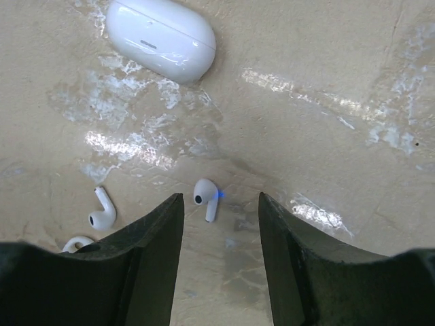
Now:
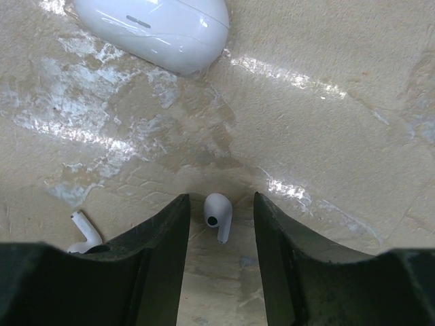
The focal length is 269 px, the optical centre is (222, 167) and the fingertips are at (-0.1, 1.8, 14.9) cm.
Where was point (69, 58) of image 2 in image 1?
[104, 70]
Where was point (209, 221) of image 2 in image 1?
[196, 199]
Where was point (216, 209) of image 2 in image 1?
[204, 191]
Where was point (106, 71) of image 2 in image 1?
[128, 80]
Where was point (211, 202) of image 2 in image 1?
[200, 186]
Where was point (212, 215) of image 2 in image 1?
[198, 194]
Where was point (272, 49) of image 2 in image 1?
[253, 65]
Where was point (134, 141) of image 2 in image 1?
[145, 134]
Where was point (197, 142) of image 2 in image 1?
[192, 137]
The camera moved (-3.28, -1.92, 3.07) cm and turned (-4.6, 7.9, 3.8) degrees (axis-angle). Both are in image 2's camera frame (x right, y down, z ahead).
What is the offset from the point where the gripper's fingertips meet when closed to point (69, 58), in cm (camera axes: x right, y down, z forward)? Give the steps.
In image 1: (104, 70)
Lens distortion: small
With the camera's turn undone = (104, 70) rotated by (4.6, -7.9, -3.8) degrees = (44, 46)
Disparity in x = 44 − 69 = -25 px
Pixels from centre = 44 − 222 = -178 px
Depth = (focal length × move right − pixels from centre × move ahead) ÷ disparity = (269 × (-3.28) − (-178) × 3.07) ÷ (-25) = (-882.32 − (-546.46)) ÷ (-25) = -335.86 ÷ (-25) = 13.4 cm
Right of the camera ≈ -7.8 cm
Down from the camera ≈ -5.5 cm
From the fingertips = (right, down, depth) − fingertips = (-7.8, -5.5, 13.4) − (-0.1, 1.8, 14.9) = (-7.7, -7.3, -1.5) cm
Between the fingers? no
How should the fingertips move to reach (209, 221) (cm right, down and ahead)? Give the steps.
In image 1: (196, 199)
Lens distortion: small
With the camera's turn undone = (196, 199) rotated by (4.6, -7.9, -3.8) degrees = (160, 181)
Disparity in x = 160 − 209 = -49 px
Pixels from centre = 160 − 222 = -62 px
Depth = (focal length × move right − pixels from centre × move ahead) ÷ disparity = (269 × (-3.28) − (-62) × 3.07) ÷ (-49) = (-882.32 − (-190.34)) ÷ (-49) = -691.98 ÷ (-49) = 14.1 cm
Right of the camera = (x − centre x) × depth ÷ focal length = (209 − 222) × 14.1 ÷ 269 = -0.7 cm
Down from the camera = (y − centre y) × depth ÷ focal length = (221 − 167) × 14.1 ÷ 269 = 2.8 cm
From the fingertips = (right, down, depth) − fingertips = (-0.7, 2.8, 14.1) − (-0.1, 1.8, 14.9) = (-0.6, 1.0, -0.8) cm
Between the fingers? yes
